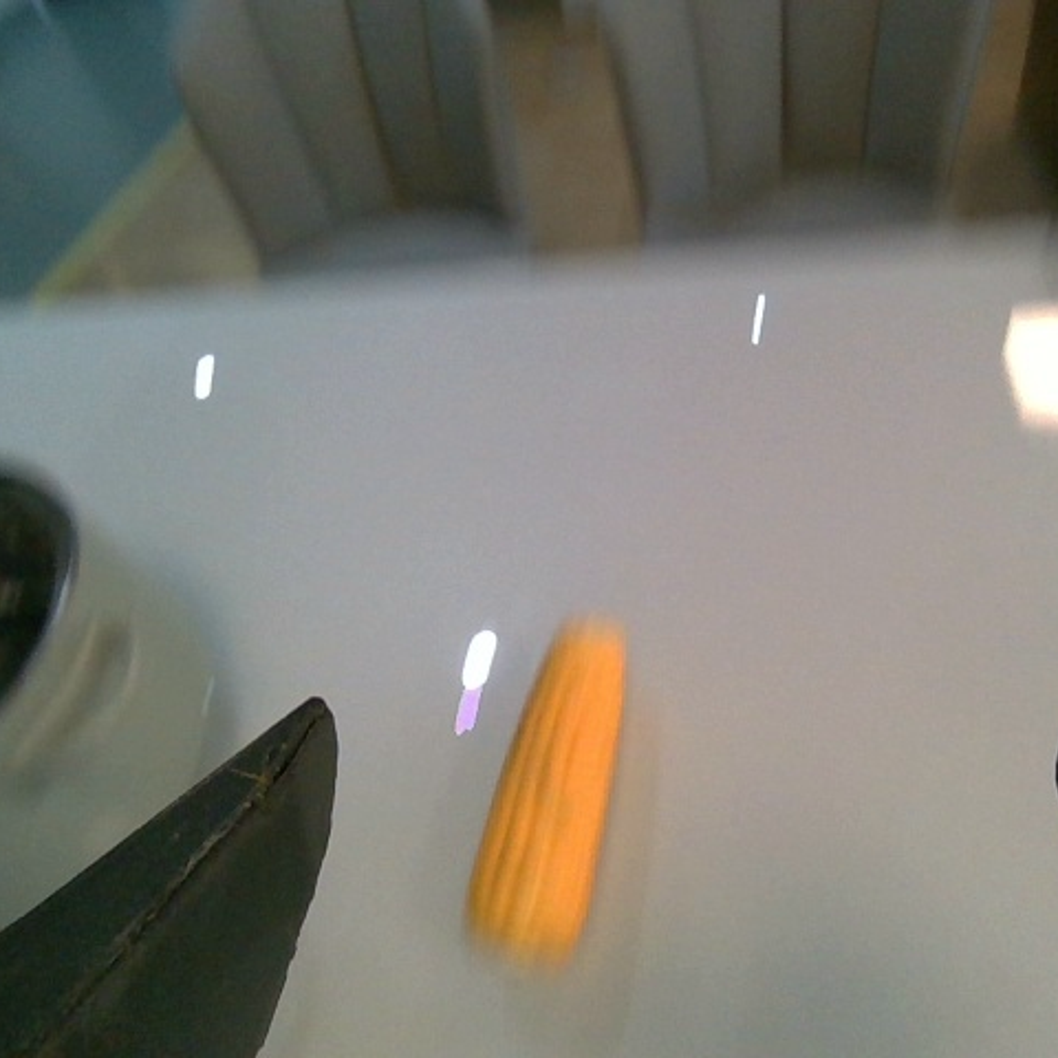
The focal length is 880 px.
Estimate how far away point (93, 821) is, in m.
0.374
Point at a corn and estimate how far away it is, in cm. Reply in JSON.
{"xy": [532, 876], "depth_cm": 34.9}
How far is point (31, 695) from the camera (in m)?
0.342
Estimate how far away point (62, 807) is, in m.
0.359
